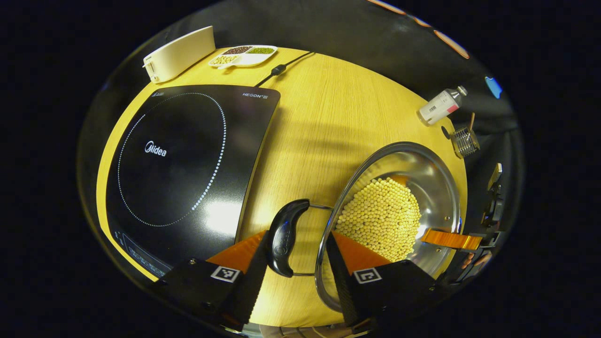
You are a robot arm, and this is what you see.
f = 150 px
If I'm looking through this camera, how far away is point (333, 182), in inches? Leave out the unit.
7.7

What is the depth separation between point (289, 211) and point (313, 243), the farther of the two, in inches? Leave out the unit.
2.5

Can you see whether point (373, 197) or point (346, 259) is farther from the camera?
point (373, 197)

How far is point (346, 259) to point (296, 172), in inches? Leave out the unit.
5.3

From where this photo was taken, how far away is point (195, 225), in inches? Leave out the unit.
4.4

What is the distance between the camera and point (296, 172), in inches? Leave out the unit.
7.6

